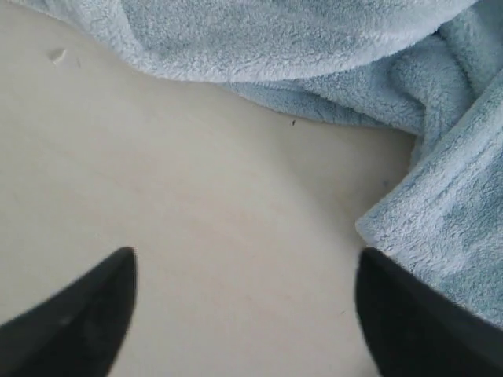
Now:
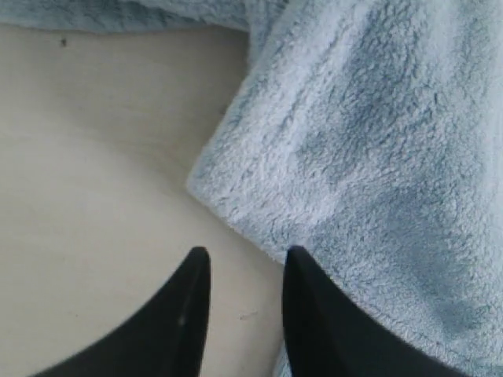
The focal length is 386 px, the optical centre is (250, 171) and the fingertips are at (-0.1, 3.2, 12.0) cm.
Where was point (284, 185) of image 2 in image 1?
[431, 237]
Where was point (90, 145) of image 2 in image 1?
[291, 187]
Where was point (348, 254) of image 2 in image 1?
[468, 304]
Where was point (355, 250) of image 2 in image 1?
[475, 301]
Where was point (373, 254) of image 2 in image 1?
[489, 308]
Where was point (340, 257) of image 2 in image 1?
[462, 304]
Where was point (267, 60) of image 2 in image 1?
[438, 154]
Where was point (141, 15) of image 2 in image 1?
[348, 115]
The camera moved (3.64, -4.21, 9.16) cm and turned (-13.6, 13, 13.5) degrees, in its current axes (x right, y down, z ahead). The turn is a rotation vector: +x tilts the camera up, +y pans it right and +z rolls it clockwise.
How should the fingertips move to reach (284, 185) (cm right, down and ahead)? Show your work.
Match in image 1: (431, 237)
Lens distortion: small
Without the rotation = (431, 237) rotated by (13.6, -13, -13.5) degrees = (332, 113)
Shift in y = 113 - 185 = -72 px
Pixels from centre = 113 - 171 = -58 px
Depth = (focal length × move down - pixels from centre × move ahead) / shift = (386 × (-4.21) - (-58) × 9.16) / (-72) = (-1625.06 - (-531.28)) / (-72) = -1093.78 / (-72) = 15.2 cm
Right of the camera = (x - centre x) × depth / focal length = (284 - 250) × 15.2 / 386 = 1.3 cm
Down from the camera = (y - centre y) × depth / focal length = (185 - 171) × 15.2 / 386 = 0.6 cm
Offset = (right, down, depth) - fingertips = (1.3, 0.6, 15.2) - (-0.1, 3.2, 12.0) = (1.4, -2.6, 3.2) cm
If I closed now, would that point be between the fingertips? no
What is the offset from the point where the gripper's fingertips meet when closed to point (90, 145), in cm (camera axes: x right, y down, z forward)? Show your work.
Match in image 1: (291, 187)
Lens distortion: small
Without the rotation = (291, 187) rotated by (13.6, -13, -13.5) degrees = (195, 95)
Shift in x = 195 - 90 = 105 px
Pixels from centre = 195 - 250 = -55 px
Depth = (focal length × move right - pixels from centre × move ahead) / shift = (386 × 3.64 - (-55) × 9.16) / 105 = (1405.04 - (-503.8)) / 105 = 1908.84 / 105 = 18.2 cm
Right of the camera = (x - centre x) × depth / focal length = (90 - 250) × 18.2 / 386 = -7.5 cm
Down from the camera = (y - centre y) × depth / focal length = (145 - 171) × 18.2 / 386 = -1.2 cm
Offset = (right, down, depth) - fingertips = (-7.5, -1.2, 18.2) - (-0.1, 3.2, 12.0) = (-7.4, -4.4, 6.2) cm
If I closed now, would that point be between the fingertips? no
